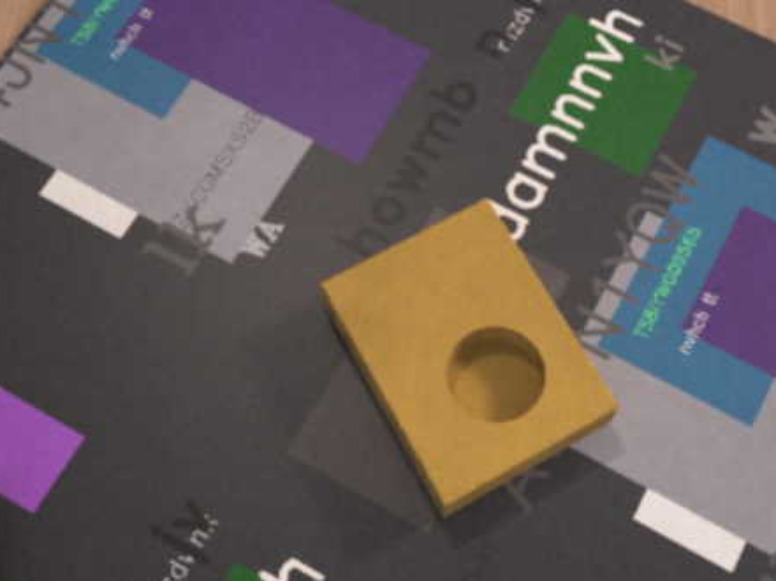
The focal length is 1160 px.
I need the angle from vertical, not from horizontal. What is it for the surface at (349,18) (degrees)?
90
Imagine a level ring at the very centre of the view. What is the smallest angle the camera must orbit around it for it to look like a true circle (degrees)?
20
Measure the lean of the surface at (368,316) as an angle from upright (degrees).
90
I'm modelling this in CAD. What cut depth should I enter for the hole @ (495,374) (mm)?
9
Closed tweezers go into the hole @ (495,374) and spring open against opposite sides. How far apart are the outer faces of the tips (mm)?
23
